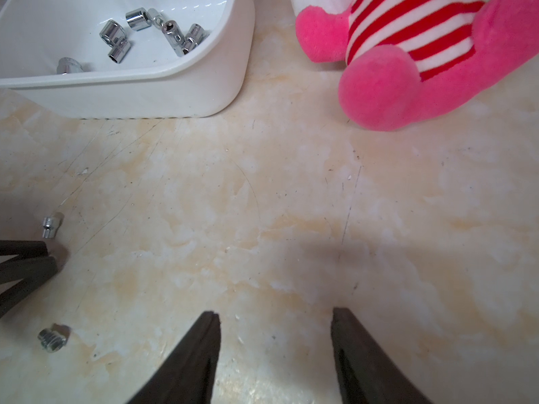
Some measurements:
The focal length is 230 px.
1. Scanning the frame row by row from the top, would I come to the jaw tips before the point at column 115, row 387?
yes
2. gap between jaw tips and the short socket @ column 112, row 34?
337 mm
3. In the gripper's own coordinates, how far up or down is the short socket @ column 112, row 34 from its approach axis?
130 mm up
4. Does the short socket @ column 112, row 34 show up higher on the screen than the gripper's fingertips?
yes
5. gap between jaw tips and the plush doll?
160 mm
